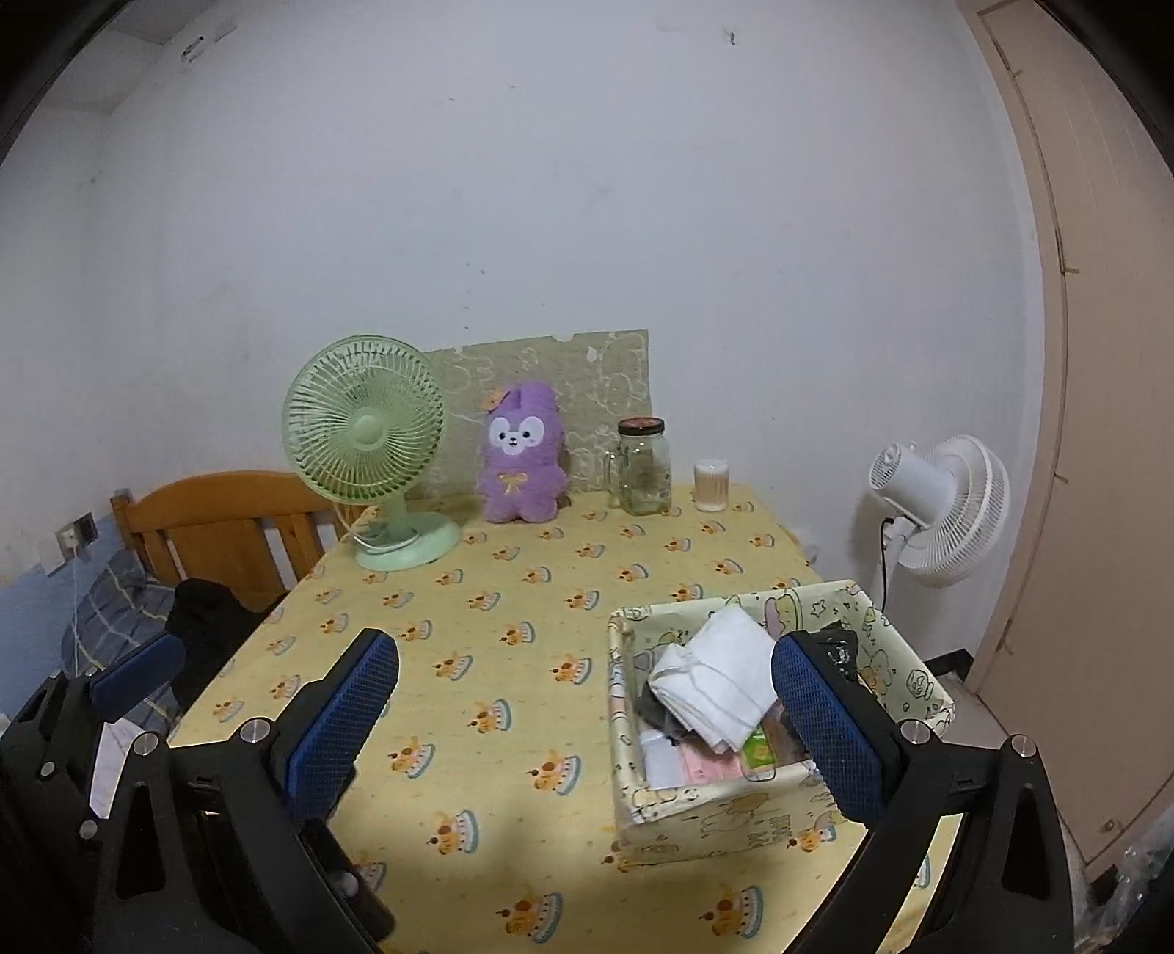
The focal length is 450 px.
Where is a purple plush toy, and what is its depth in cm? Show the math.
Location: (521, 458)
Opposite edges: (521, 384), (523, 521)
Size in the image = √((523 − 521)² + (521 − 384)²) = 137 px
Actual size ≈ 22.4 cm
Depth = focal length × actual size ÷ size in the image = 450 × 22.4 ÷ 137 = 73.6 cm
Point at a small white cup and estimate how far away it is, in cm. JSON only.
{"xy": [712, 483], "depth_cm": 67.1}
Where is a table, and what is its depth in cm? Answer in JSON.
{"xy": [513, 734], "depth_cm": 32.5}
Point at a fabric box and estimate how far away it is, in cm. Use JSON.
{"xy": [704, 815], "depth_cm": 17.5}
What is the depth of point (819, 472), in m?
0.788
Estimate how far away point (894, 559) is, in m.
0.685
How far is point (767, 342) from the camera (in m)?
0.704
